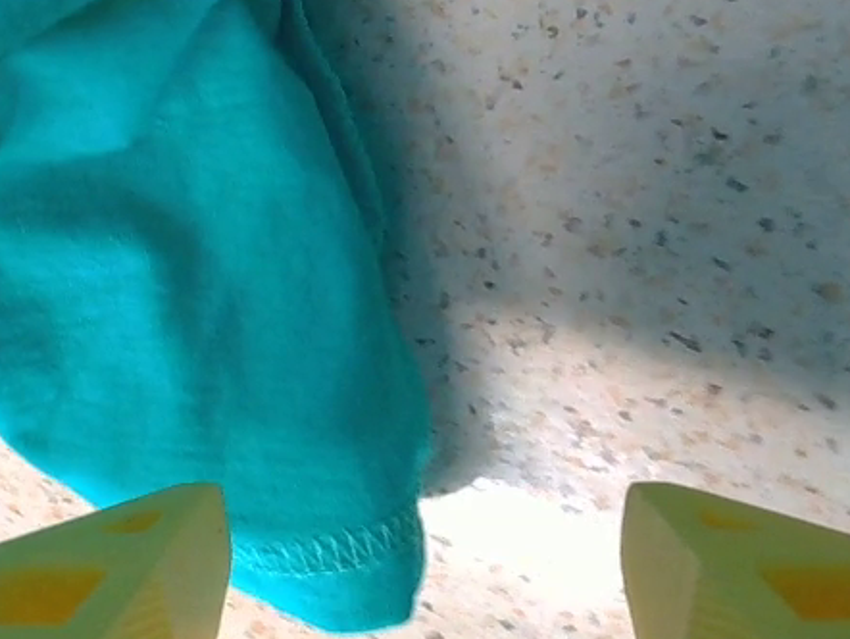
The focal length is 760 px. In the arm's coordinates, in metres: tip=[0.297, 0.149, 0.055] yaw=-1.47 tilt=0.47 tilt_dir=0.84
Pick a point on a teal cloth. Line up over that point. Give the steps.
Teal cloth: pixel (87, 193)
Where the gripper would land: (503, 403)
Gap right in the image ≈ -0.047 m
Gap up in the image ≈ 0.040 m
Image right, in the arm's axes = (cos(yaw), sin(yaw)) = (cos(-1.47), sin(-1.47)) = (0.101, -0.995)
Image up, in the arm's axes = (-sin(yaw), cos(yaw)) = (0.995, 0.101)
Move = gap right × image right + gap up × image up = -0.047 × (0.101, -0.995) + 0.040 × (0.995, 0.101) = (0.035, 0.051) m
New position = tip + move = (0.297, 0.149) + (0.035, 0.051) = (0.332, 0.200) m
Distance to move = √(0.035² + 0.051²) = 0.062 m
Lined up to begin with (within 0.02 m)? 0.062 ≥ 0.02, so no
